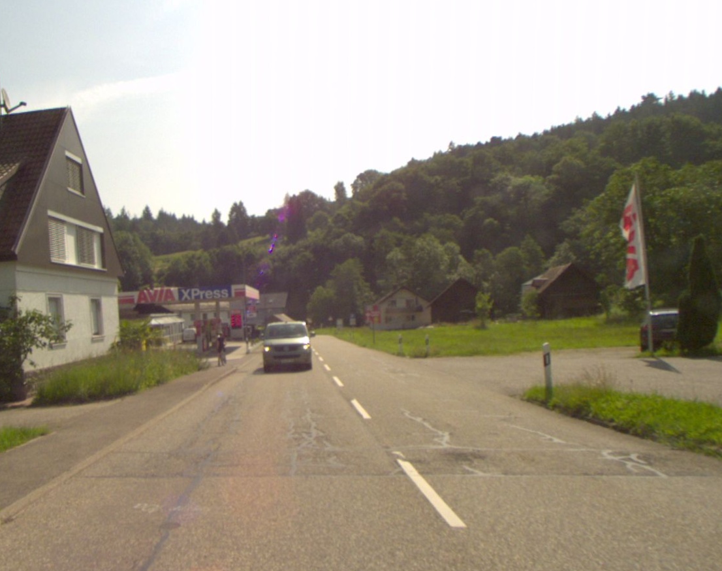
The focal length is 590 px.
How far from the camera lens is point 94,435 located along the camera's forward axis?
909cm

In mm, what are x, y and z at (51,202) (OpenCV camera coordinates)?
(-10523, -2848, 18719)

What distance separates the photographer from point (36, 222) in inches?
692

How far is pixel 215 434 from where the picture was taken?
9.52 meters

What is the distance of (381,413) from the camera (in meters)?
12.2

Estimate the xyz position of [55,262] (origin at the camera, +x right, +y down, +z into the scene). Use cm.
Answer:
(-1063, -85, 1897)

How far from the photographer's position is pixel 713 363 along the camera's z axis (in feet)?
60.6

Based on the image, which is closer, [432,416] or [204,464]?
[204,464]

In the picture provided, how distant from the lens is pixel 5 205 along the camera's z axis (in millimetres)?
17505

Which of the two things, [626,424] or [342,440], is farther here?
[626,424]

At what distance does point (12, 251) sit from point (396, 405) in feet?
39.6

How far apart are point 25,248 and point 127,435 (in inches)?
419

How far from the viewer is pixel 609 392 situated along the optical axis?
11333 mm

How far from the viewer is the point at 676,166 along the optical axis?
2700 inches

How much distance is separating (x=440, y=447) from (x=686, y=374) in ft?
33.4

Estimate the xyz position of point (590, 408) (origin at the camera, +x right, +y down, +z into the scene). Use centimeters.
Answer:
(377, 216, 1113)

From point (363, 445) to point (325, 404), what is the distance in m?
4.60

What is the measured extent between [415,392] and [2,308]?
12.5 meters

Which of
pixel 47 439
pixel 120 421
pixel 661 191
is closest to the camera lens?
pixel 47 439

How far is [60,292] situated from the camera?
763 inches

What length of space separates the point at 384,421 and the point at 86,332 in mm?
15160

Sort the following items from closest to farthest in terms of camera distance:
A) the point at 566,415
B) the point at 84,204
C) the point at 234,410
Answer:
the point at 566,415, the point at 234,410, the point at 84,204

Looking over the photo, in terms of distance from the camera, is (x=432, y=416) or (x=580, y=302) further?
(x=580, y=302)
